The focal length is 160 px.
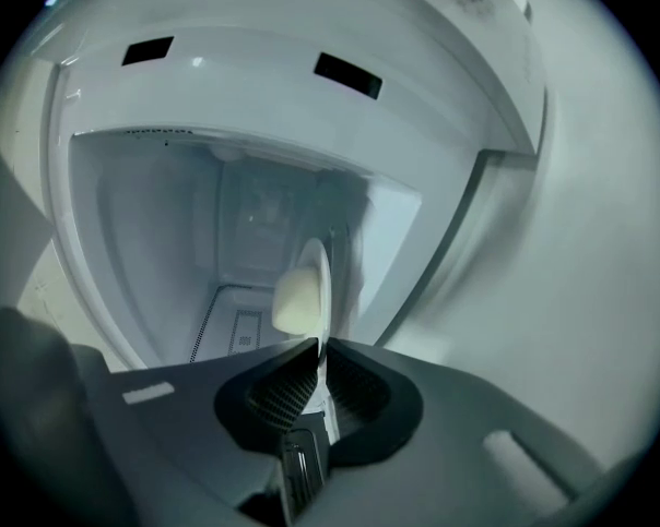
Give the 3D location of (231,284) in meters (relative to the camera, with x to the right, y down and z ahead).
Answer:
(-0.244, 0.052, 0.370)

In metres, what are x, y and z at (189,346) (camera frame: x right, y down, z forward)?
(-0.235, 0.141, 0.211)

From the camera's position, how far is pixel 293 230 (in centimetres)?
35.2

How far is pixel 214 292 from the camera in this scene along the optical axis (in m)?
0.33

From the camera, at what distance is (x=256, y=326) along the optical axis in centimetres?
31.2

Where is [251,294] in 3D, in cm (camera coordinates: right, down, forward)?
(-18.5, 7.3, 36.8)

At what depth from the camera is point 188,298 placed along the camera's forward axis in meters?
0.25

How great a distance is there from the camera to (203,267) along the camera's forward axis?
0.31m

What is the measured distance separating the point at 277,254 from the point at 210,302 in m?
0.18

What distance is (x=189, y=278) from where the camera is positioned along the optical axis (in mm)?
256

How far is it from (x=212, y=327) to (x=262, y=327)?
99 millimetres

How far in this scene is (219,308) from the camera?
12.12 inches

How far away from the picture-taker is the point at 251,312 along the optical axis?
0.33 metres

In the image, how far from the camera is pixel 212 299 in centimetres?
31.5
